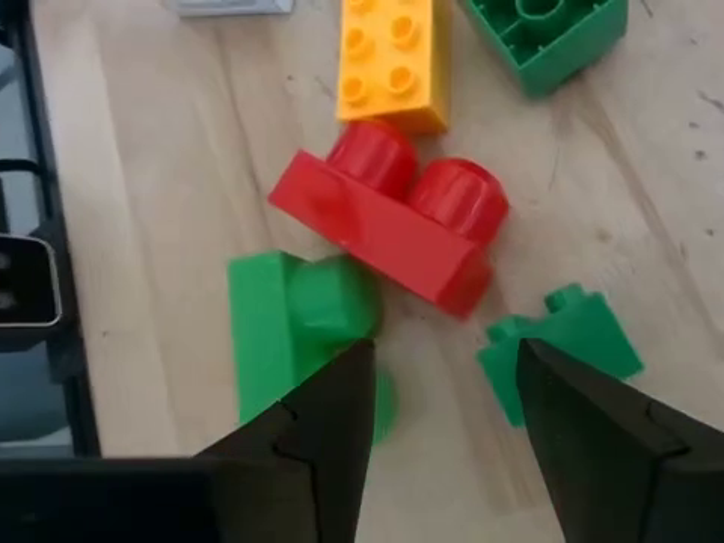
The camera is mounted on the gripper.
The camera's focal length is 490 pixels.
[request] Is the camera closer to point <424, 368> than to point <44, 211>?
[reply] yes
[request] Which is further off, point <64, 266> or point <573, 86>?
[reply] point <64, 266>
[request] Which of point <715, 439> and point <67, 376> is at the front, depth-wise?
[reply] point <715, 439>
